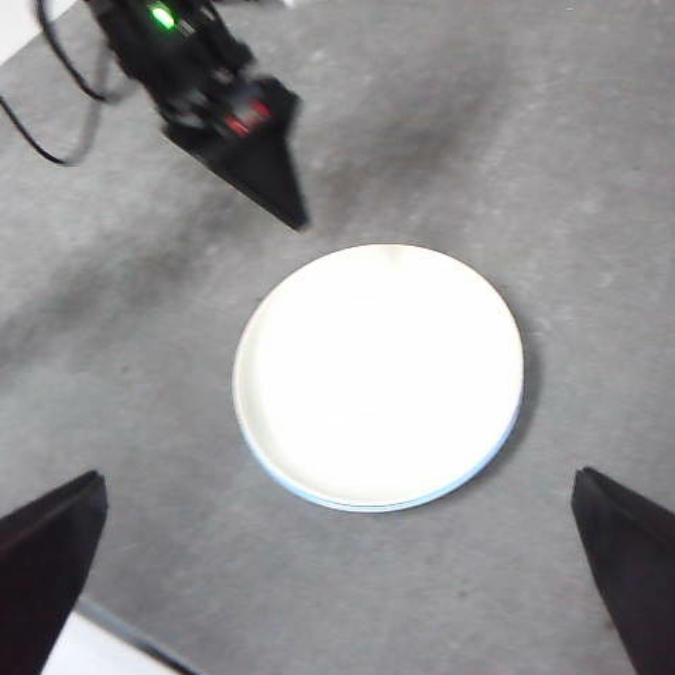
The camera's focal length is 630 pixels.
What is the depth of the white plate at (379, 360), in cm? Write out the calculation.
Real size ≈ 20.5 cm
Opposite edges: (233, 377), (521, 377)
Apparent size = 521 - 233 = 288 px
Distance from the camera = focal length × real size / apparent size = 630 × 20.5 / 288 = 44.8 cm
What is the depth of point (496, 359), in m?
0.446
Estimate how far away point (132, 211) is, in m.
0.626
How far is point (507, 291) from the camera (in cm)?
50.0
